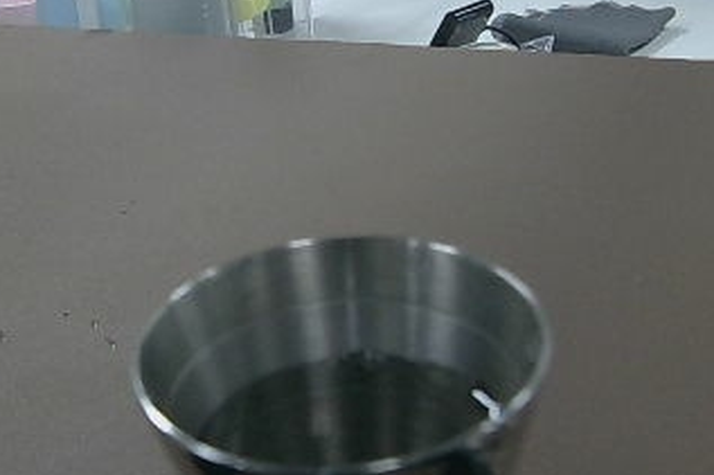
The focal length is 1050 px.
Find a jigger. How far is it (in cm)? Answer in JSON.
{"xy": [338, 386], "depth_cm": 13.7}
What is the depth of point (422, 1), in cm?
112.5
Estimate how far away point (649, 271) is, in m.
0.346
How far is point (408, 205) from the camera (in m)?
0.416
